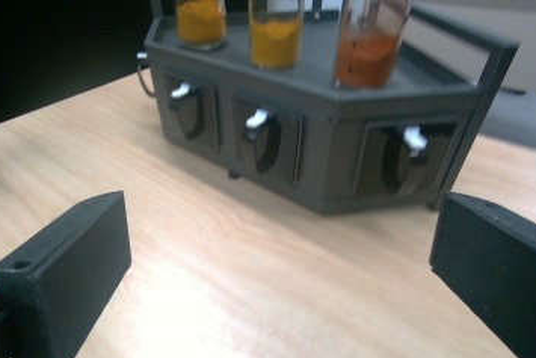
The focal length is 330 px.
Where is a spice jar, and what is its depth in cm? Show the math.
Location: (204, 23)
Opposite edges: (177, 24), (225, 24)
Apparent span = 225 - 177 = 48 px
Real span ≈ 6.1 cm
Distance = focal length * real span / apparent span = 330 * 6.1 / 48 = 41.9 cm
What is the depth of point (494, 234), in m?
0.07
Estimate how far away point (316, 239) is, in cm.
32.9
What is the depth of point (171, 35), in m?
0.46
